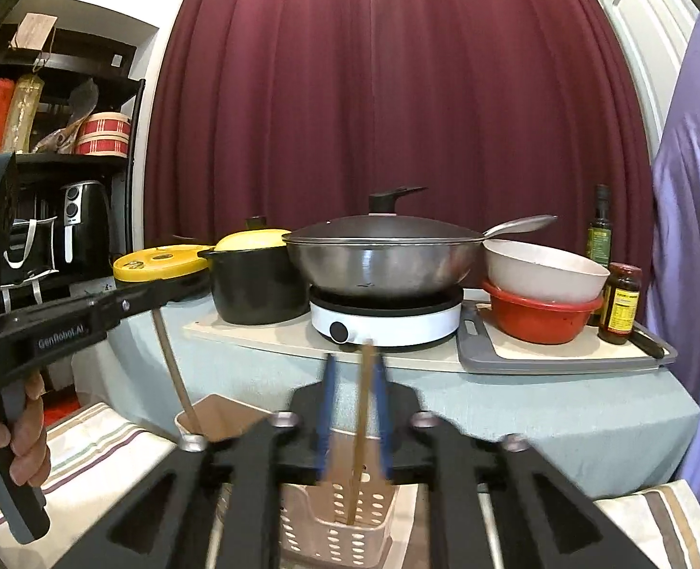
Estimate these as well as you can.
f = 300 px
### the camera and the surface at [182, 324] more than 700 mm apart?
No

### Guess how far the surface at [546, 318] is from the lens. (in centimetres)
Its depth is about 35 cm.

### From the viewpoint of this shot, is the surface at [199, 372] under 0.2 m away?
No

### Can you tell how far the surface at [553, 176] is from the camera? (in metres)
That's 0.64 m.

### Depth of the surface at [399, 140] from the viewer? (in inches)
About 29 in.

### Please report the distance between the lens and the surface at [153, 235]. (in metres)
Roughly 1.00 m from the viewpoint.

